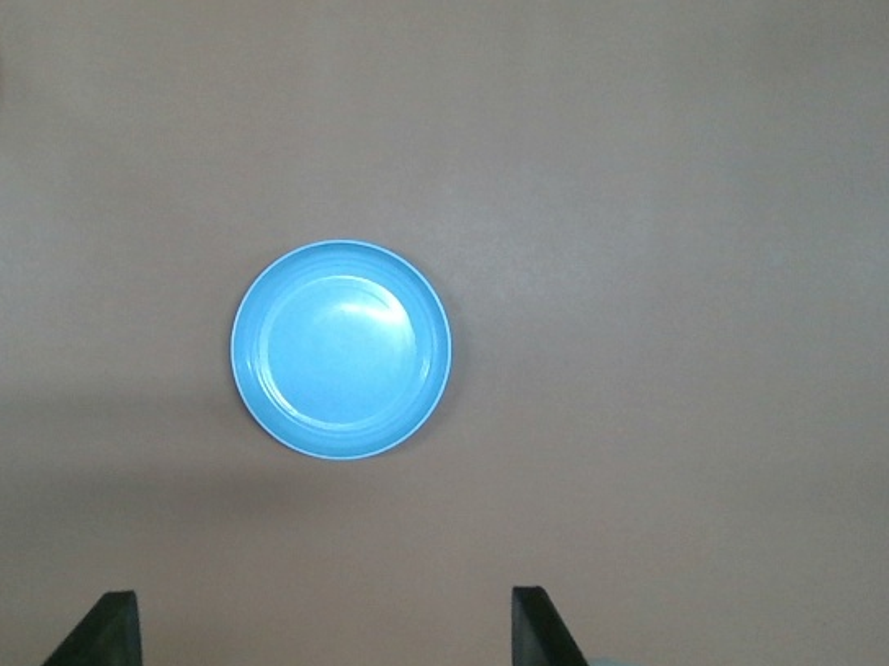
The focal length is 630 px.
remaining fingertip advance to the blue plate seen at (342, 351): 42.8cm
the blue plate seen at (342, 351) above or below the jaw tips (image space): above
